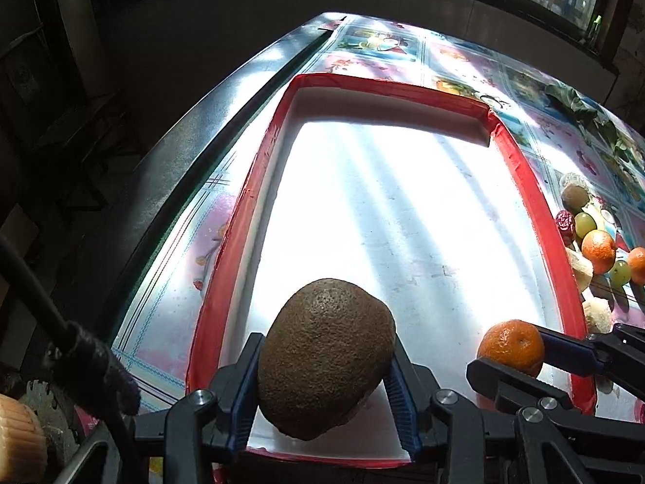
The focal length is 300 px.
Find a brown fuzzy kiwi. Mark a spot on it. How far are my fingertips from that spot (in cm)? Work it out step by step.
Where the fingertips would meet: at (323, 340), depth: about 13.1 cm
Brown fuzzy kiwi: at (328, 346), depth: about 9.1 cm
Ahead = object depth - fingertip depth = 9.1 - 13.1 = -4.0 cm
Right of the fingertips: about 0.2 cm
Down from the fingertips: about -0.8 cm
Distance = sqrt(ahead^2 + right^2 + down^2) = sqrt((-4.0)^2 + 0.2^2 + (-0.8)^2) = 4.1 cm
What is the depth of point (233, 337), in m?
0.14
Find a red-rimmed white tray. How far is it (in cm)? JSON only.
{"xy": [401, 191], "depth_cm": 20.4}
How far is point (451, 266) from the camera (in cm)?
17.3
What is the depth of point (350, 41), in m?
0.39
